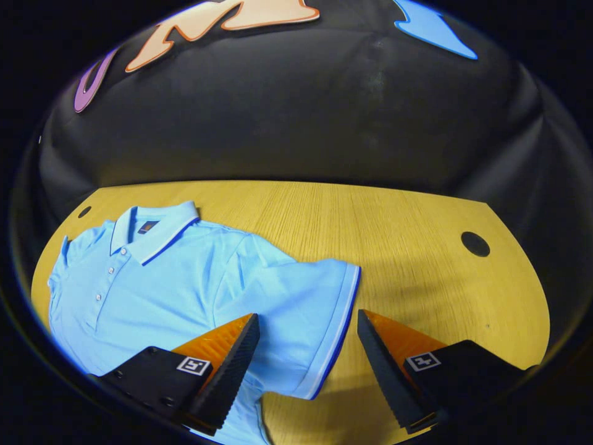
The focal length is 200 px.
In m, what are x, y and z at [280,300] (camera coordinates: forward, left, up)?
(0.160, 0.015, -0.077)

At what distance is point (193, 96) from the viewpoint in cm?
22.6

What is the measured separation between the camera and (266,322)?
0.471ft

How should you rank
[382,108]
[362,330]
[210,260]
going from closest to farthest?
[362,330], [210,260], [382,108]

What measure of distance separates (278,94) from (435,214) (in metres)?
0.328

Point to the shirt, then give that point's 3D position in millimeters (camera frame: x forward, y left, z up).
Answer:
[173, 278], at (179, 136, -68)

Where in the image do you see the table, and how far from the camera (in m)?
(408, 247), 0.217 m

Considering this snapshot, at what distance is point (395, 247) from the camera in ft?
0.717

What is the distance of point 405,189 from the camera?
33.6cm

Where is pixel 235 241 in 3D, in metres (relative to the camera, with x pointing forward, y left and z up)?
(0.228, 0.074, -0.025)

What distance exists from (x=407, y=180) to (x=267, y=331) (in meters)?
0.349

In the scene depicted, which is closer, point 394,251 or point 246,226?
point 394,251

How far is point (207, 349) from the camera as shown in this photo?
0.080 m

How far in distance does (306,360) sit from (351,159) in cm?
31.3

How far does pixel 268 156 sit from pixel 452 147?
33.0 cm

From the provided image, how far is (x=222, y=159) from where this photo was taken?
32.3 centimetres

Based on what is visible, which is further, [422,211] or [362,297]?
[422,211]

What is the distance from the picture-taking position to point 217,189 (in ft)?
1.105

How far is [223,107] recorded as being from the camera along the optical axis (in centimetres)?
24.8
